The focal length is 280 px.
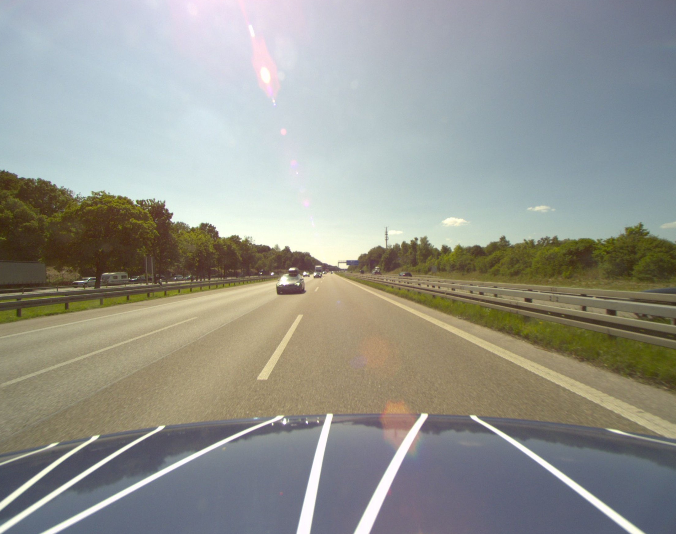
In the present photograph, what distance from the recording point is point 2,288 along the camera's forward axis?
32420 millimetres

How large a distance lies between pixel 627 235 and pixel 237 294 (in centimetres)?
4413

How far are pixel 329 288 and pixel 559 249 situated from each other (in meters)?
36.1

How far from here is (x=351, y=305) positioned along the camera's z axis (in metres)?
13.1

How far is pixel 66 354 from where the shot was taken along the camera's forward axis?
19.2 ft

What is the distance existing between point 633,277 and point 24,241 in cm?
7822

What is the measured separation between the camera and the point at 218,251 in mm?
57095

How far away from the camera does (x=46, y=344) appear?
6.89m

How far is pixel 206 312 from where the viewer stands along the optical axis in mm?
12012

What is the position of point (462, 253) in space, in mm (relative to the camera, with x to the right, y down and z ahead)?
(32651, -3514, 75374)

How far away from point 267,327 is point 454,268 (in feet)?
240

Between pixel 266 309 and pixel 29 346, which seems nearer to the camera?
pixel 29 346

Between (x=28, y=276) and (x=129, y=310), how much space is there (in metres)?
38.1

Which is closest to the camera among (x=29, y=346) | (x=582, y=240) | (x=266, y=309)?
(x=29, y=346)

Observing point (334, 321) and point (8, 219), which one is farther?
point (8, 219)

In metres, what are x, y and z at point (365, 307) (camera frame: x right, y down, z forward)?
(1.16, 1.80, 12.34)

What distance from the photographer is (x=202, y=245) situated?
1829 inches

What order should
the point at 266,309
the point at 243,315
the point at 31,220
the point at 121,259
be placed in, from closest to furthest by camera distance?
the point at 243,315 → the point at 266,309 → the point at 121,259 → the point at 31,220

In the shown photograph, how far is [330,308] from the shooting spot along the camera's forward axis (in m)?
12.5

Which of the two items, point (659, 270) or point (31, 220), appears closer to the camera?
point (659, 270)

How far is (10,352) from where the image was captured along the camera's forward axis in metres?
6.23

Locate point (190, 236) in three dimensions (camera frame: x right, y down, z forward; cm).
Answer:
(-2495, -505, 4631)

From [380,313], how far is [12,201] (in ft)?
200
